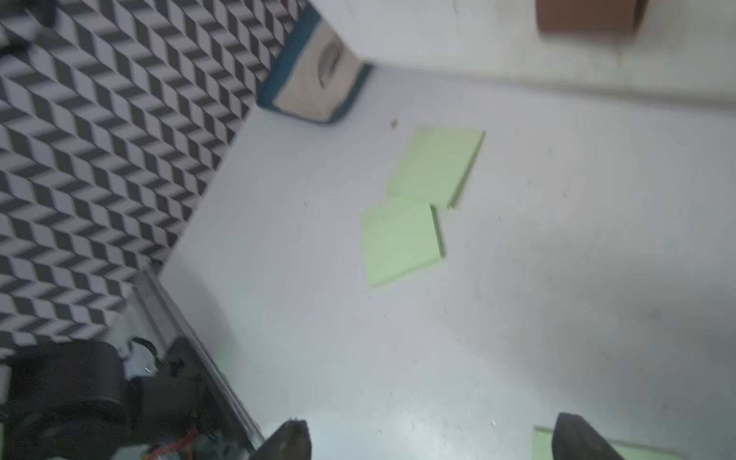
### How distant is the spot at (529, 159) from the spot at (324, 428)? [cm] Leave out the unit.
26.9

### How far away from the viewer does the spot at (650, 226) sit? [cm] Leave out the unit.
18.9

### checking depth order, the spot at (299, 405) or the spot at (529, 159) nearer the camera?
spot at (529, 159)

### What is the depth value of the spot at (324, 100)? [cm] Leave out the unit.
43.1

